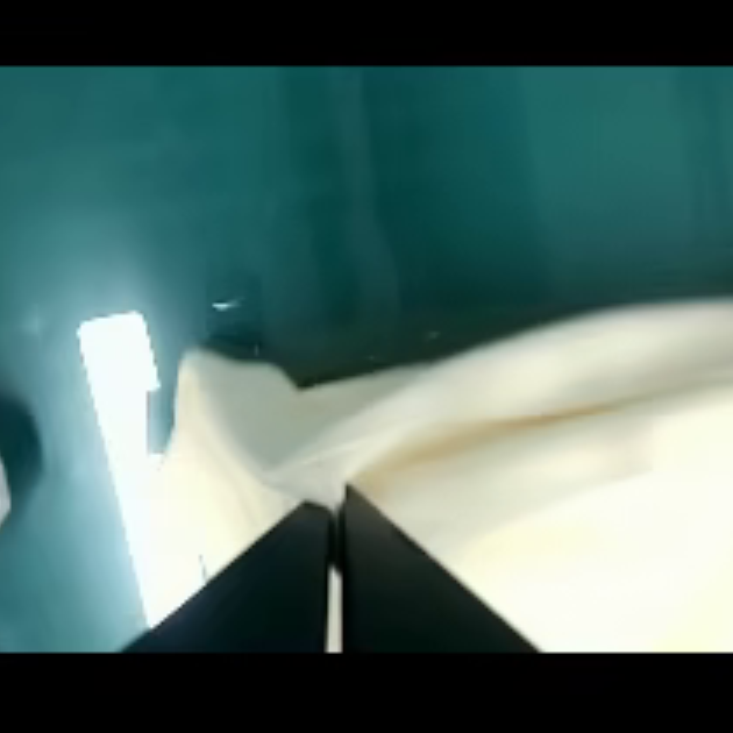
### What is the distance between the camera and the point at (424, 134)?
0.315 meters

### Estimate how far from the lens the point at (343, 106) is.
0.311 meters

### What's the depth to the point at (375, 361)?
0.314 meters

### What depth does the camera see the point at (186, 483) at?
0.299 meters

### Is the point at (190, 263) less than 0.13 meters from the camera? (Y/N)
N

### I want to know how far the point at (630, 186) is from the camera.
0.324 meters

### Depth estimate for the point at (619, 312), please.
0.323 meters

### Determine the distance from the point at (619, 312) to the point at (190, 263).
0.163 meters

